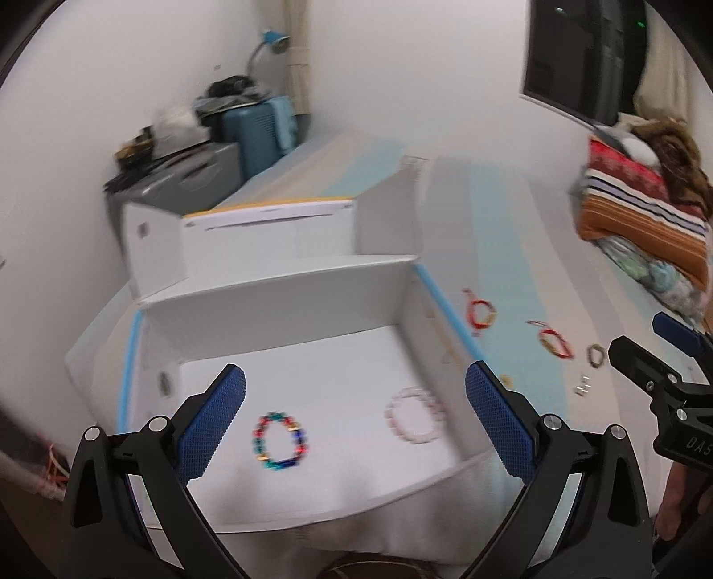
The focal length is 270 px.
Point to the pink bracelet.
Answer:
(415, 415)

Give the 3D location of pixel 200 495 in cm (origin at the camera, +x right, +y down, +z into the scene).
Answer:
(-17.0, 22.4, 20.3)

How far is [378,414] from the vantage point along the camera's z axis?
0.303 metres

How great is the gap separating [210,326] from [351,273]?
18.1cm

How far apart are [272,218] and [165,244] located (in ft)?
0.673

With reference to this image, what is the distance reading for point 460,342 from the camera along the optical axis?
10.20 inches

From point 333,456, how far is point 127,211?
0.366m

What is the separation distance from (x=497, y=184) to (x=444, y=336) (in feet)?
3.142

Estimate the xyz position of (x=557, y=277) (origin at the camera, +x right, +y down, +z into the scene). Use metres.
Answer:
(0.515, -0.040, 0.557)

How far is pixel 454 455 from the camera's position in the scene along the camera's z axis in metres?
0.264

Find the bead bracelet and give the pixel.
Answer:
[280, 441]

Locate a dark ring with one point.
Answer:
(596, 355)

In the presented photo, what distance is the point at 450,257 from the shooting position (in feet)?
1.851

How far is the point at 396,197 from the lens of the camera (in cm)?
36.5

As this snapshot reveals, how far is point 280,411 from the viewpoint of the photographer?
0.295 meters

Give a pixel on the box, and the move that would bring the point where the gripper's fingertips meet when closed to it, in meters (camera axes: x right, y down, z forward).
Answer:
[276,285], offset (-0.085, -0.043, 0.160)

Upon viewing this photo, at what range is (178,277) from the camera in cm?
38.8

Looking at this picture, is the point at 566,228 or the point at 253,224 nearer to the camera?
the point at 253,224

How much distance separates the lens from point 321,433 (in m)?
0.282

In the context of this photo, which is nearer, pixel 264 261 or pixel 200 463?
pixel 200 463

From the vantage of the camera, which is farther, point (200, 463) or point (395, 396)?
point (395, 396)
